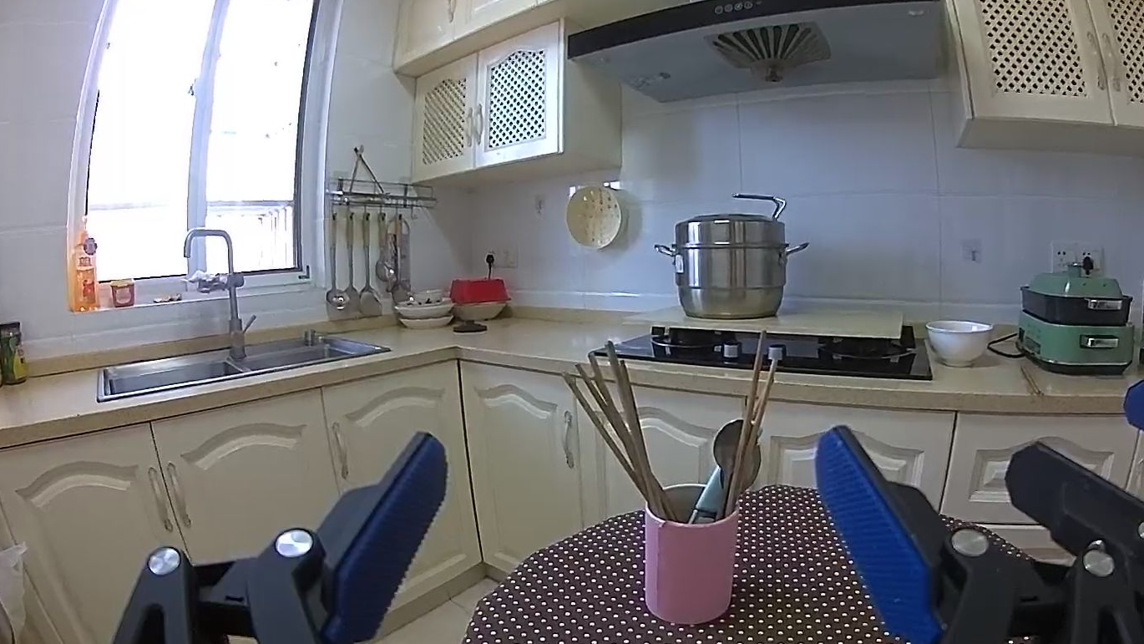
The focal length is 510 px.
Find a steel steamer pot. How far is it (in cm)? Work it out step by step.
Pixel: (730, 267)
Opposite edges: (677, 293), (785, 241)
Span in pixels = sqrt((785 - 677)^2 + (293 - 241)^2) = 120 px
True span ≈ 29.1 cm
Distance = focal length * true span / span in pixels = 510 * 29.1 / 120 = 123.7 cm
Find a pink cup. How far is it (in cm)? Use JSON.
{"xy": [692, 568], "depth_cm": 37.9}
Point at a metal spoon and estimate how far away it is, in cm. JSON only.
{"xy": [727, 448], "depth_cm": 41.5}
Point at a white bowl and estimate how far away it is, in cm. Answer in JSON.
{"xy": [959, 342], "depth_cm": 87.4}
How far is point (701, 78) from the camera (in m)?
1.384
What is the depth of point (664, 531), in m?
0.383
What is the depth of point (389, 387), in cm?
116.3
